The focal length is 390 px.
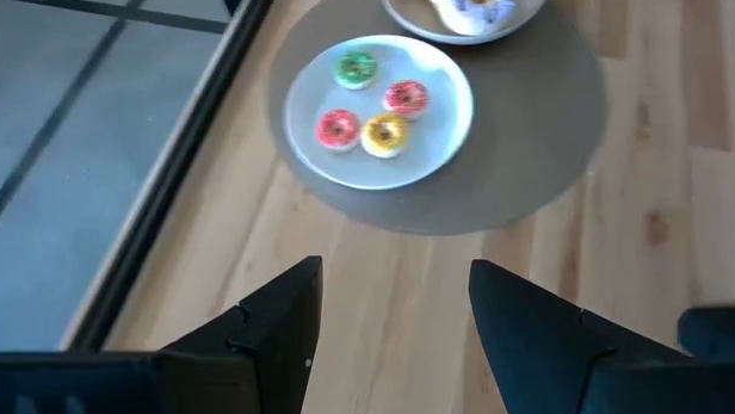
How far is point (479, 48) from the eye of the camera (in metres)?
0.473

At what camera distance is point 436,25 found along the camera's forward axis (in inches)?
18.73

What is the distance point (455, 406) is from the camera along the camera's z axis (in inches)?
13.07

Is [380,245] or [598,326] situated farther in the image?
[380,245]

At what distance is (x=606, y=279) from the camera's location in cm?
35.3

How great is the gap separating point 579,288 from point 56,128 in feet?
6.806

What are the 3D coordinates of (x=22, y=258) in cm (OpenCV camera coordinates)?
(-129.3, 19.2, 143.2)

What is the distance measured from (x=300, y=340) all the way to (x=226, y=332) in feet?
0.069

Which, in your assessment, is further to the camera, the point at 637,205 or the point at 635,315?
the point at 637,205

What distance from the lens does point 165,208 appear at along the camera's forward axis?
0.419 m

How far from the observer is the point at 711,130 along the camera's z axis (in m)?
0.403

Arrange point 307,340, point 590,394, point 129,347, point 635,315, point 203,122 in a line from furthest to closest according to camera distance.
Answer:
point 203,122
point 129,347
point 635,315
point 307,340
point 590,394

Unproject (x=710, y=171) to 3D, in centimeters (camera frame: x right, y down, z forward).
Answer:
(34.6, -3.6, 38.5)

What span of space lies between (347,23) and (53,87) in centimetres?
192.4

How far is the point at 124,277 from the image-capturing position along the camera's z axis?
1.273 ft

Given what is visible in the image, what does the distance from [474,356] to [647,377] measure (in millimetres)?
321

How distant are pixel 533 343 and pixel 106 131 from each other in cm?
196.0

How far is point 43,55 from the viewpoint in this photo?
73.33 inches

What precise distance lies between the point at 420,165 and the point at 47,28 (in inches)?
95.19

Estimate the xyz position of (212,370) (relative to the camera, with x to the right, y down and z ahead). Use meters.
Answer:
(-0.017, 0.018, 0.043)

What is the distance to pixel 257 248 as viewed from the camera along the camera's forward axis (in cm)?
39.6

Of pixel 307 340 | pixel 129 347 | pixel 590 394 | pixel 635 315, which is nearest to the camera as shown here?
pixel 590 394
